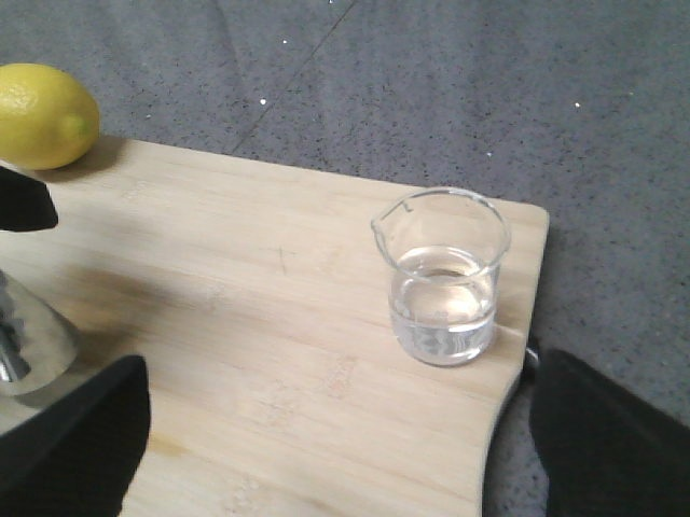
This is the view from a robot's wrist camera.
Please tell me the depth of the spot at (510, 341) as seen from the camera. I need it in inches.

8.9 in

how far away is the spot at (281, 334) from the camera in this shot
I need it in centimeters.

24.2 cm

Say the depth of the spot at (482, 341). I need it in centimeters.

22.3 cm

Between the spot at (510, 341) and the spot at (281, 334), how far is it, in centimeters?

10.1 cm

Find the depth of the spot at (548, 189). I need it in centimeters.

31.7 cm

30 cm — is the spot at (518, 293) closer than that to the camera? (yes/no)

Yes

